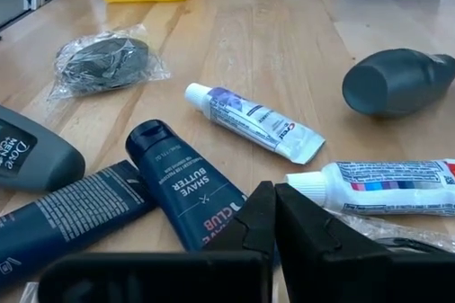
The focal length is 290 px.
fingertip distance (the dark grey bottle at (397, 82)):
5 inches
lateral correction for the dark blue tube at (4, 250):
left
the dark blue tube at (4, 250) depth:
5 inches
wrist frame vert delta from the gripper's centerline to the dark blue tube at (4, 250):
down 1 inch
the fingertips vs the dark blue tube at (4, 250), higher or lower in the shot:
higher
